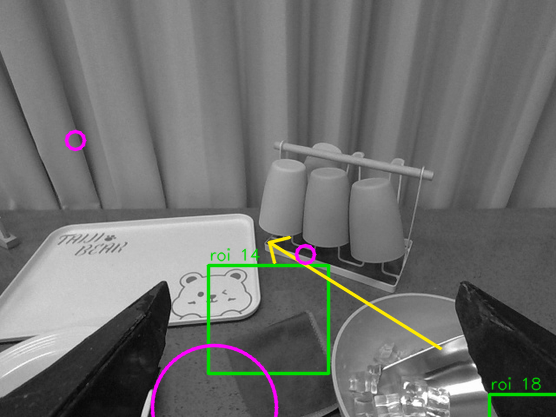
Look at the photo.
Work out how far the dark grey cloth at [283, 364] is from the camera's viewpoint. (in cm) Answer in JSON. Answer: {"answer_cm": 40.9}
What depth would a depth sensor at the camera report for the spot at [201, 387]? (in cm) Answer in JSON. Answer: {"answer_cm": 39.4}
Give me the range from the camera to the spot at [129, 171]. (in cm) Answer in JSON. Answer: {"answer_cm": 69.6}
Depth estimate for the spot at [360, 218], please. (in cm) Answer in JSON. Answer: {"answer_cm": 48.3}
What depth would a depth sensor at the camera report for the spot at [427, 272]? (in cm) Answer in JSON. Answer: {"answer_cm": 56.8}
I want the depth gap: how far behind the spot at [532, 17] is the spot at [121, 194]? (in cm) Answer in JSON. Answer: {"answer_cm": 14.1}
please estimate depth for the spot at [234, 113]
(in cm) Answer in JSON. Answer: {"answer_cm": 66.0}
